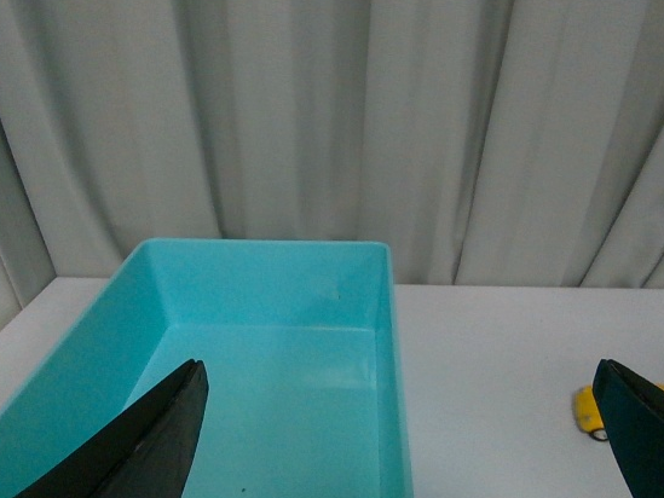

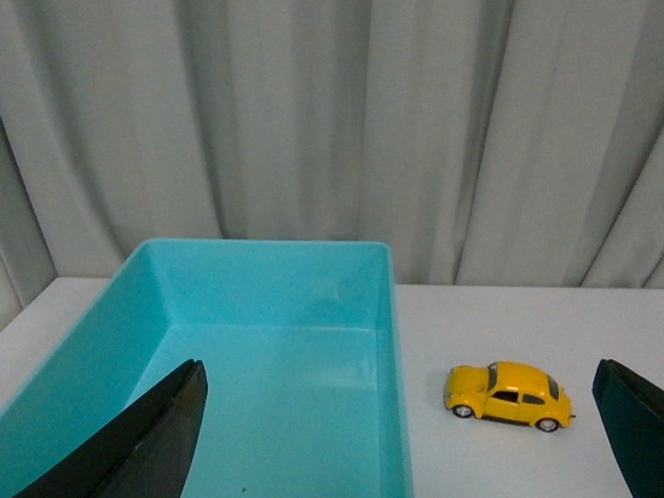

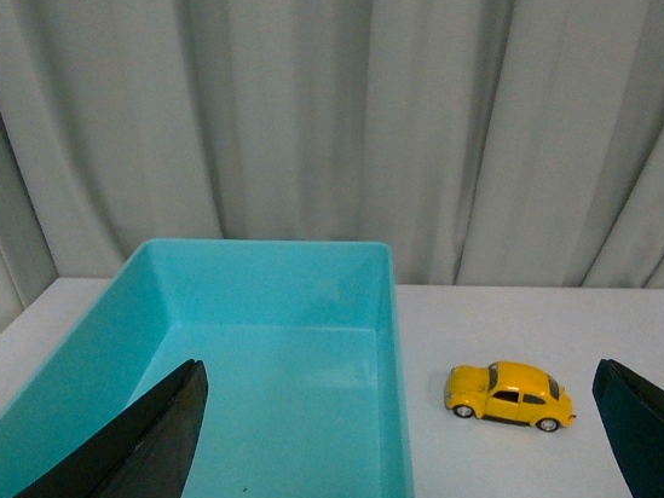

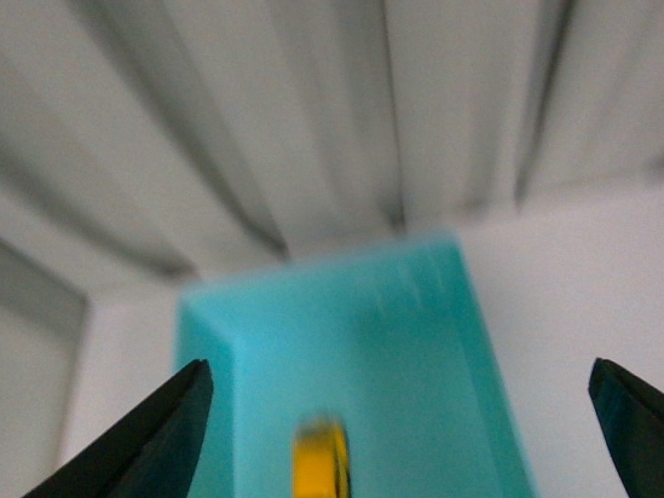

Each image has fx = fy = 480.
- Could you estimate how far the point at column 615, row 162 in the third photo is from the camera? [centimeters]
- 49.3 cm
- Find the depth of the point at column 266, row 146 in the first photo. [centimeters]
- 48.3 cm
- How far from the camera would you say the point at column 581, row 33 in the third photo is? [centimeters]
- 41.6 cm
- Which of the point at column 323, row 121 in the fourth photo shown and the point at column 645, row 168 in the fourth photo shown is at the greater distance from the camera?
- the point at column 645, row 168 in the fourth photo shown
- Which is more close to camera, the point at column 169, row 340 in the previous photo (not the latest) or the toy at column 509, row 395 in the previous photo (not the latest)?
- the toy at column 509, row 395 in the previous photo (not the latest)
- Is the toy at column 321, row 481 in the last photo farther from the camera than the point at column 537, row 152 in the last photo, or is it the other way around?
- the point at column 537, row 152 in the last photo
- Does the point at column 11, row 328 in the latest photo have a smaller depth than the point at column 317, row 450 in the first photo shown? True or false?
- false
